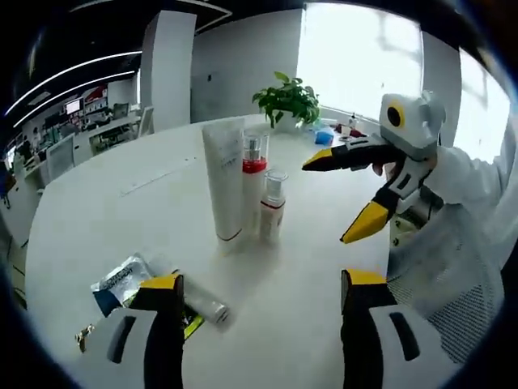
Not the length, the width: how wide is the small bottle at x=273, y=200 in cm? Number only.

3.0

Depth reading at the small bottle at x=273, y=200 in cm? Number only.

22.0

